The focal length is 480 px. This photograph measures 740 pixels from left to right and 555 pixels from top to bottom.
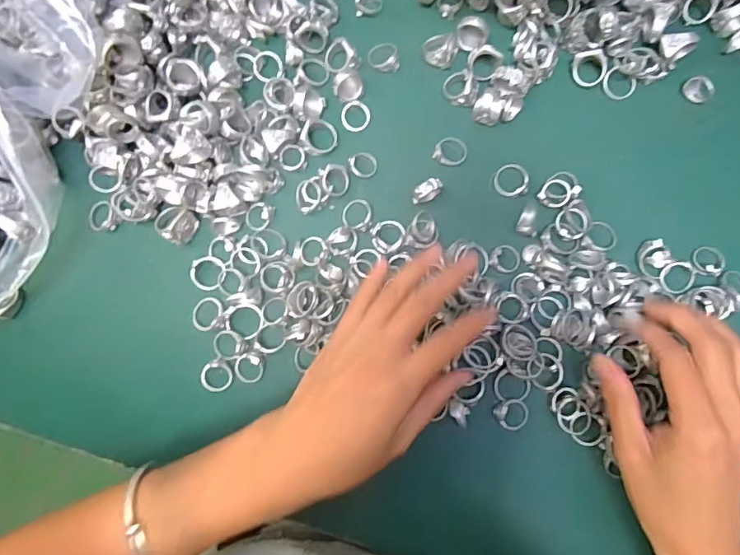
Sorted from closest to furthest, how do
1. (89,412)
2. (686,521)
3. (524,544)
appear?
(686,521) < (524,544) < (89,412)

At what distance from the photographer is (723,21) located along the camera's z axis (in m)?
0.33

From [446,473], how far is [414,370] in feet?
0.40

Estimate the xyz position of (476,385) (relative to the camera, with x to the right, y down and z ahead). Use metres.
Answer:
(0.076, 0.074, 0.337)

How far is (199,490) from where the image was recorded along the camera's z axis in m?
0.27

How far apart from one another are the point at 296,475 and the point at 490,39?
341 millimetres

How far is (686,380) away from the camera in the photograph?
246 millimetres

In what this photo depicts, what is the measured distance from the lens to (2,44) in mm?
340

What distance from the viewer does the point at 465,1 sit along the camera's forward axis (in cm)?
36.6

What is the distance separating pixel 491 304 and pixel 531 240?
0.06 meters

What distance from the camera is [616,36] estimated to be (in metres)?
0.34

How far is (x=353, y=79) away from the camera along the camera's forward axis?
365mm

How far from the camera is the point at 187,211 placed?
14.22 inches

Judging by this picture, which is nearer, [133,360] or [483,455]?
[483,455]

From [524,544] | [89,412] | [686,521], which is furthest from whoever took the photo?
[89,412]

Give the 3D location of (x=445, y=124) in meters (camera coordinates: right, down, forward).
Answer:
(0.061, -0.122, 0.369)

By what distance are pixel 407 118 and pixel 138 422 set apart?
0.30 meters

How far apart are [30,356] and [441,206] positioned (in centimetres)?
32.2

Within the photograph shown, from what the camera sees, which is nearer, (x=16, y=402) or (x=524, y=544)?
(x=524, y=544)

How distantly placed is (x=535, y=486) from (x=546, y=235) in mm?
174

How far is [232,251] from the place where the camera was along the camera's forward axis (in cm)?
36.3

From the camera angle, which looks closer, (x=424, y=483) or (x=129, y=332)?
(x=424, y=483)

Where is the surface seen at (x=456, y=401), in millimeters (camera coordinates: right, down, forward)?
(61, 84, 336)
